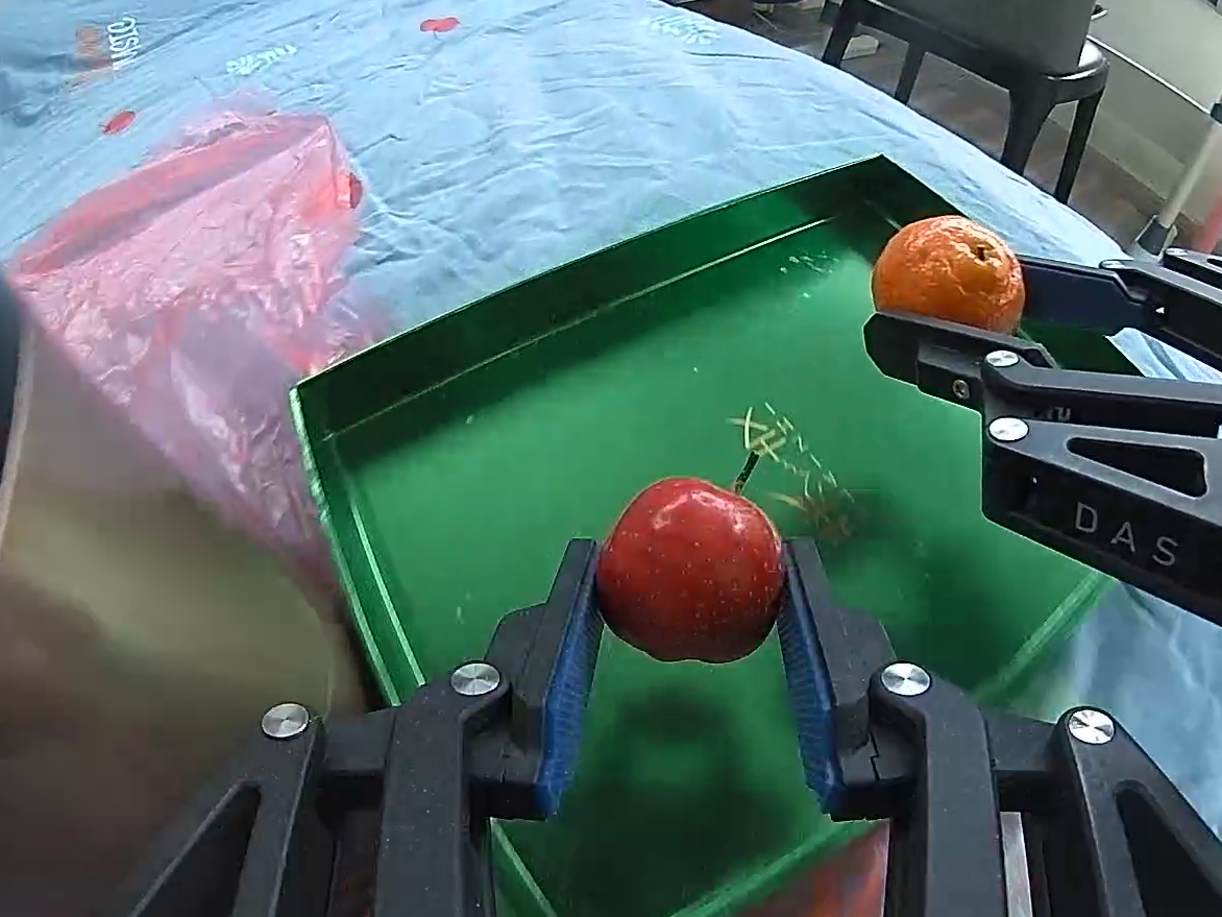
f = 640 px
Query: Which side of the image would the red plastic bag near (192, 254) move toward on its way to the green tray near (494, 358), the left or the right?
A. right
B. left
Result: A. right
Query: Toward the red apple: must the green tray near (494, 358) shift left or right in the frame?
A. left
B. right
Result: B. right
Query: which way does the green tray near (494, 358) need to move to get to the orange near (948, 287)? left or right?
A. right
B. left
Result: A. right
